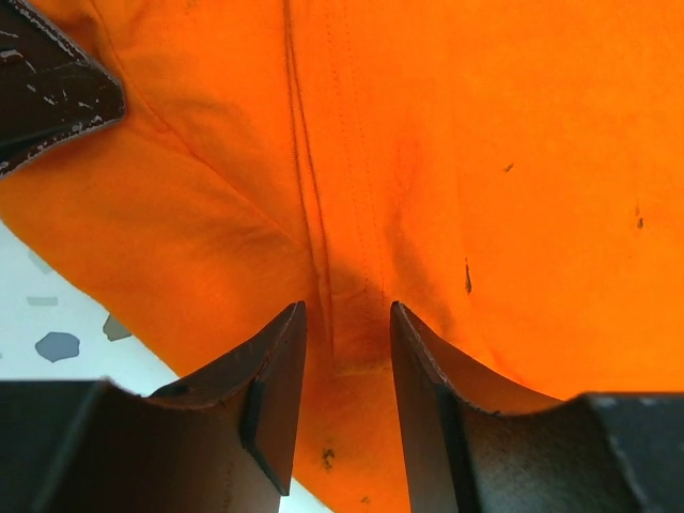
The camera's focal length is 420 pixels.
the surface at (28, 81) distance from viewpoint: 10 cm
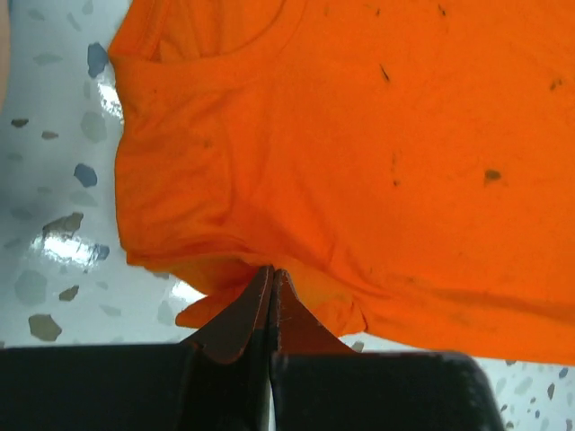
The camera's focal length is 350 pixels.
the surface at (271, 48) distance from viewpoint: 25 cm
